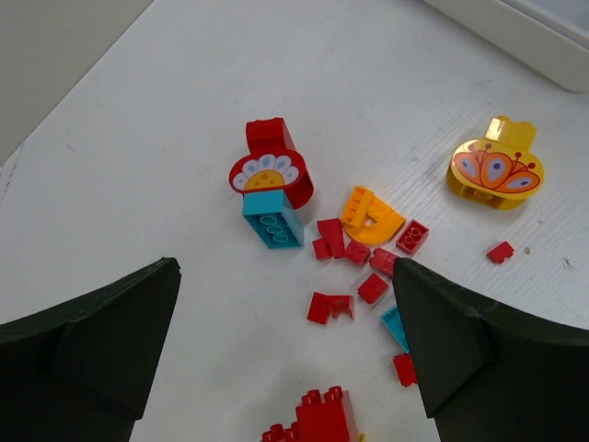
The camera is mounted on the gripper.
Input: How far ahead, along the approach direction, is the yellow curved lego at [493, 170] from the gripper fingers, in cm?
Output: 11.2 cm more.
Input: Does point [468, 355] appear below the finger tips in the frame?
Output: Yes.
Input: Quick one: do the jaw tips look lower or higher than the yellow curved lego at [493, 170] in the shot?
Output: In the shot, the jaw tips appear lower than the yellow curved lego at [493, 170].
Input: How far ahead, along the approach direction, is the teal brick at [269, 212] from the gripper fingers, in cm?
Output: 9.2 cm more.
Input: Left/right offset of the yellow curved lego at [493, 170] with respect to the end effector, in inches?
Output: 5.8 in right, more or less.
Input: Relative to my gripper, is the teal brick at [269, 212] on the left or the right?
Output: Left, I think.
